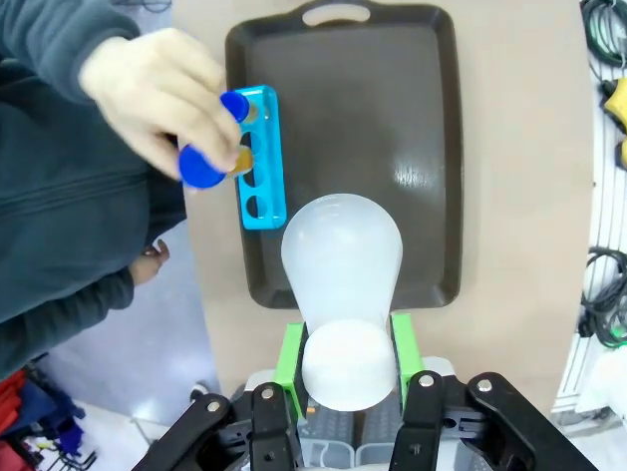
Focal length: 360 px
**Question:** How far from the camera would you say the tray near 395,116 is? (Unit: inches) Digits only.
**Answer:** 16.9

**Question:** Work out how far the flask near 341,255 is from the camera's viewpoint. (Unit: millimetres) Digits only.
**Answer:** 186

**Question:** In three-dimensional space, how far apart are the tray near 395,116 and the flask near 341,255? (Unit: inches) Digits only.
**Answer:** 12.0

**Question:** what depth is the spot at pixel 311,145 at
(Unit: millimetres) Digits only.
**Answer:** 457

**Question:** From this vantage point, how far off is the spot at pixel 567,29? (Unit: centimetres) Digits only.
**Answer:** 35.4

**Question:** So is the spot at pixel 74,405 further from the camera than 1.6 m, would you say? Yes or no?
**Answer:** yes

